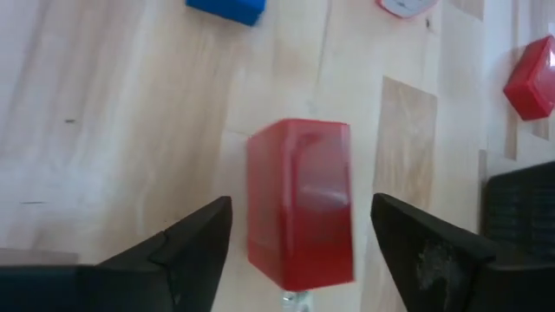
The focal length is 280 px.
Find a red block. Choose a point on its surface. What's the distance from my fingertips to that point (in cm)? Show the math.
Where the fingertips would meet: pixel (305, 208), depth ≈ 11.0 cm
Red block: pixel (298, 204), depth ≈ 9.1 cm
Ahead = object depth - fingertip depth = 9.1 - 11.0 = -1.9 cm
Right of the fingertips ≈ -0.4 cm
Down from the fingertips ≈ -0.5 cm
Straight-line distance = √(ahead² + right² + down²) = √((-1.9)² + (-0.4)² + (-0.5)²) = 2.0 cm
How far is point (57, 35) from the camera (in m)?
0.108
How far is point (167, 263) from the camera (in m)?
0.059
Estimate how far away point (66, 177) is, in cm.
10.6
